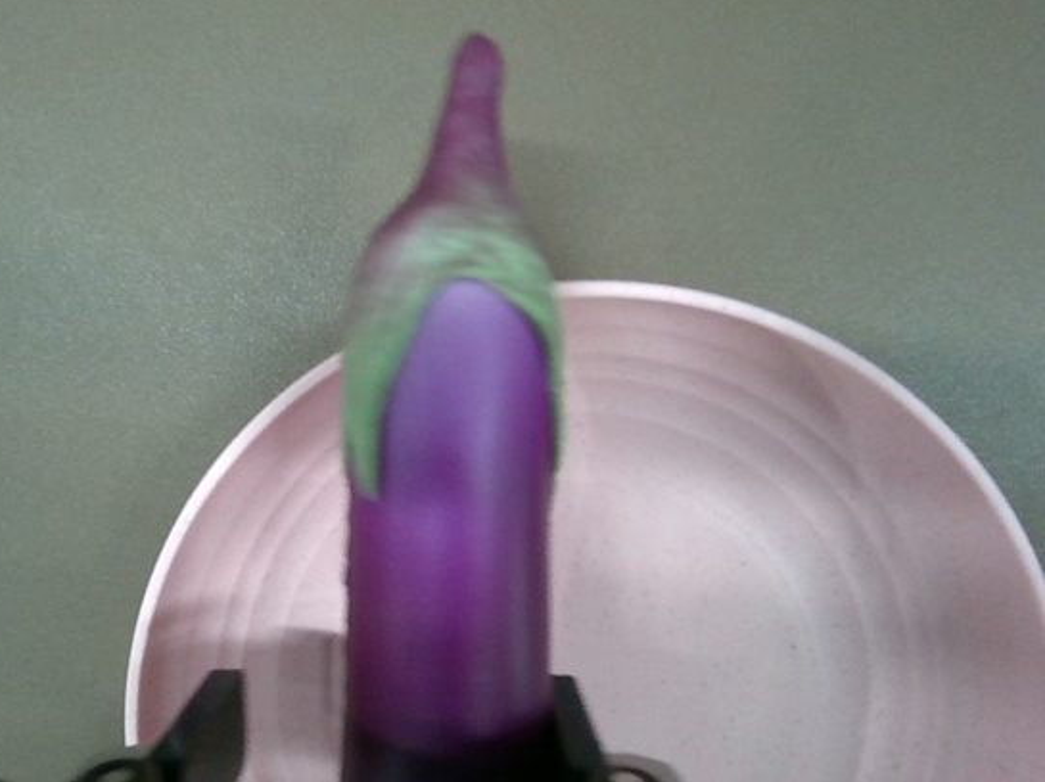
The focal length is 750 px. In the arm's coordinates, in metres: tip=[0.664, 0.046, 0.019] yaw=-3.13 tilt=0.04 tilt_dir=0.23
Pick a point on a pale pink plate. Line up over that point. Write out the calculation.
Pale pink plate: pixel (800, 591)
Going straight down, the gripper lands at: (390, 735)
Gap right in the image: about 0.094 m
Gap up in the image: about 0.029 m
Image right, in the arm's axes = (cos(yaw), sin(yaw)) = (cos(-3.13), sin(-3.13)) = (-1.000, -0.012)
Image up, in the arm's axes = (-sin(yaw), cos(yaw)) = (0.012, -1.000)
Move = gap right * image right + gap up * image up = 0.094 * (-1.000, -0.012) + 0.029 * (0.012, -1.000) = (-0.094, -0.030) m
Target = tip + move = (0.664, 0.046) + (-0.094, -0.030) = (0.570, 0.016) m
Length of the move = sqrt((-0.094)^2 + (-0.030)^2) = 0.099 m
Lined up to begin with (within 0.02 m)? 0.099 >= 0.02, so no
